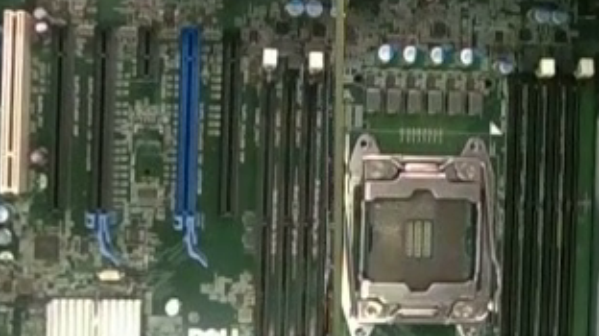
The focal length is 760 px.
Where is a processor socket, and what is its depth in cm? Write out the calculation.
Position in the image: (417, 260)
Edges: (419, 322), (422, 155)
Size in pixels = sqrt((422 - 419)^2 + (322 - 155)^2) = 167 px
Physical size: about 8.3 cm
Depth = focal length * physical size / size in pixels = 760 * 8.3 / 167 = 37.8 cm
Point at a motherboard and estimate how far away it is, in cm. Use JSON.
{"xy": [148, 120], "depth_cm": 37.1}
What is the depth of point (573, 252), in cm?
38.4
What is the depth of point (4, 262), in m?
0.36
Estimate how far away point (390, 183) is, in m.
0.37
